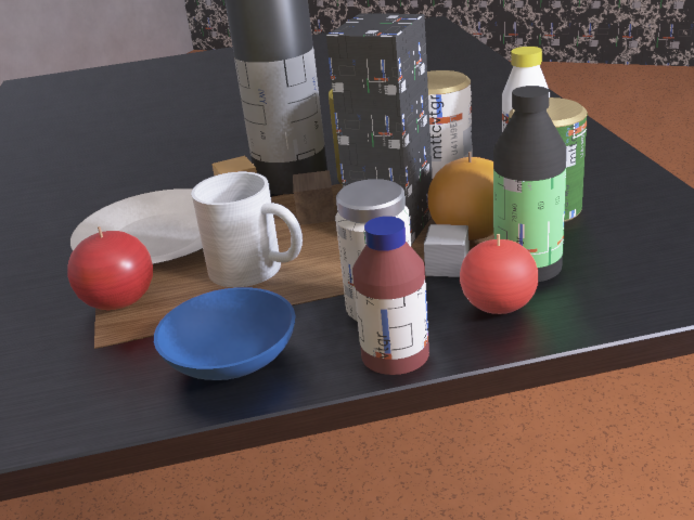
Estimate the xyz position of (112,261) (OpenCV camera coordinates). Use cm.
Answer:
(-20.6, 0.1, 71.0)

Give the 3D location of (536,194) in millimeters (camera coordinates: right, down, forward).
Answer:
(158, -55, 679)

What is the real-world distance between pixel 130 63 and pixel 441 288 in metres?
1.000

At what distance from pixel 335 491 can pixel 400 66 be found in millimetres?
1170

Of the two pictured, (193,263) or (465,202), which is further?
(193,263)

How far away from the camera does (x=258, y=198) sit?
2.407 feet

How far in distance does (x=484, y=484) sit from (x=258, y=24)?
114.3 cm

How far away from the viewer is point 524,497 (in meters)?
1.619

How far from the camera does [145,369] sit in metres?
0.665

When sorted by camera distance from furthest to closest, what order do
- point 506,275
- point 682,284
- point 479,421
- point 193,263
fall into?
point 479,421
point 193,263
point 682,284
point 506,275

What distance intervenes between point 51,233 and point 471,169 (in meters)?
0.474

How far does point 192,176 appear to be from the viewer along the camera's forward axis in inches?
39.84

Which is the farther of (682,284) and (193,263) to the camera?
(193,263)

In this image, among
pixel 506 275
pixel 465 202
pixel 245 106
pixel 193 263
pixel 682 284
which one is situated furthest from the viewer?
pixel 245 106

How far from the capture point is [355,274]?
0.605 m

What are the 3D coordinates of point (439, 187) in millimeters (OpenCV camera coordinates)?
(88, -68, 769)

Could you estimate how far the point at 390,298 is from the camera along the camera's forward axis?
1.948 ft

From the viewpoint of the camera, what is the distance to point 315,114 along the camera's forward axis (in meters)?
0.911

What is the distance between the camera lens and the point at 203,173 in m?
1.015

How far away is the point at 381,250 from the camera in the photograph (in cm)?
58.9

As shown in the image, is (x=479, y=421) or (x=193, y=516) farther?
(x=479, y=421)

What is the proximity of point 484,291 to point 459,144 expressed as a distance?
0.288m

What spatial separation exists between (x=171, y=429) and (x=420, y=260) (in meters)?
0.222
